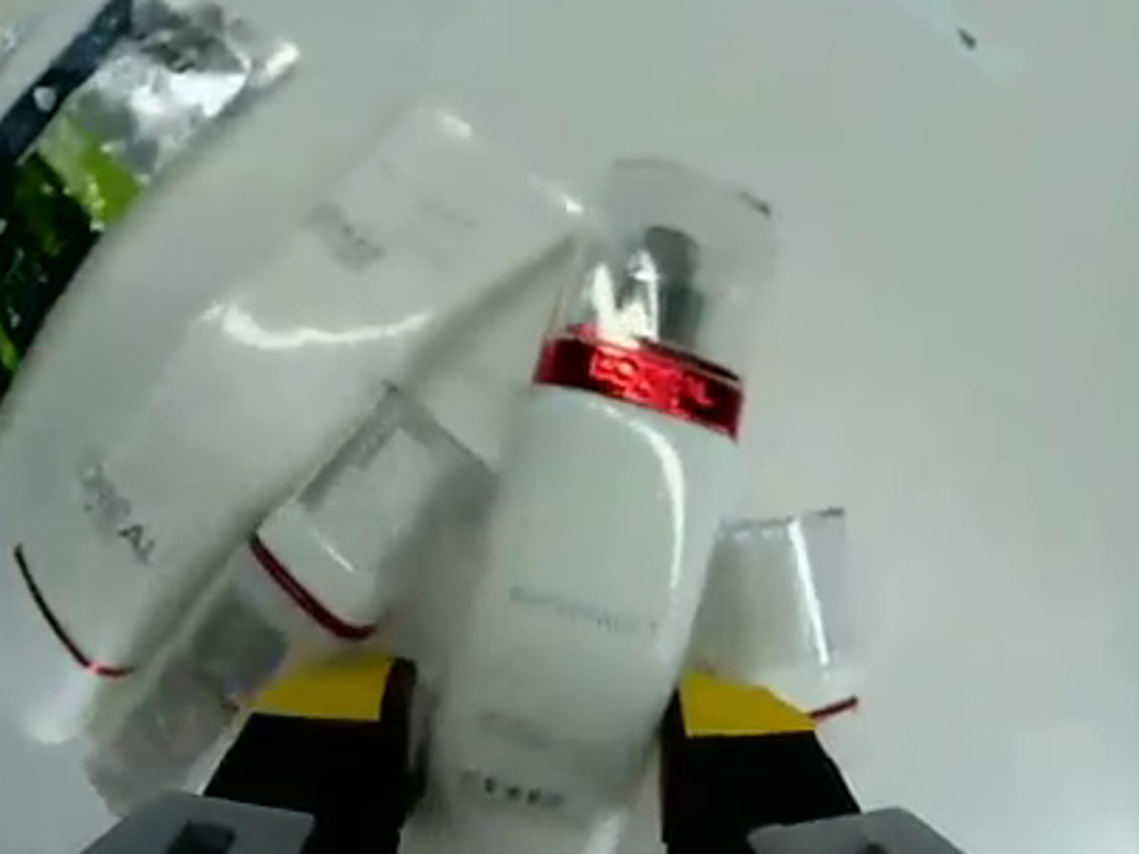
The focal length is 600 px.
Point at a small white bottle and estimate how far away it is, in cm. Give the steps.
Location: (621, 469)
Edges: (488, 539), (697, 608)
Apparent span = sqrt((697 - 488)^2 + (608 - 539)^2) = 220 px
True span: about 3.6 cm
Depth = focal length * true span / apparent span = 600 * 3.6 / 220 = 9.8 cm
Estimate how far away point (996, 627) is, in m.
0.124
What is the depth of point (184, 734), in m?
0.093
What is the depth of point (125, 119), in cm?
14.7
